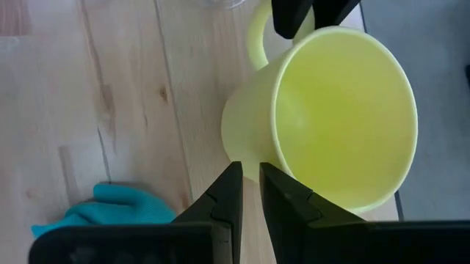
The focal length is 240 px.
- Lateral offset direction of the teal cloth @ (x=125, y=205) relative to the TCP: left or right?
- Going by the photo, left.
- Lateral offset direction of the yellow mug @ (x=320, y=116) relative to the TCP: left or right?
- Going by the photo, right.
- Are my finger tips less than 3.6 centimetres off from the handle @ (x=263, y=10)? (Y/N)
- N
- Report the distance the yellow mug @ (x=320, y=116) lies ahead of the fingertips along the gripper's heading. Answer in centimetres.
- Something like 5.8 centimetres.
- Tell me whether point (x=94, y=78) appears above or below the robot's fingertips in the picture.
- Point (x=94, y=78) appears above the robot's fingertips in the picture.
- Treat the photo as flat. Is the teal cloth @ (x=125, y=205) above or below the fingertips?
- The teal cloth @ (x=125, y=205) appears below the fingertips in the photo.
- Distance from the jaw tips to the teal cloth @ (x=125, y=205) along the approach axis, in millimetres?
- 114 millimetres forward.
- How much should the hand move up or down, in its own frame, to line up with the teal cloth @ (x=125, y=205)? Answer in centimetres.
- Shift 10.9 centimetres down.
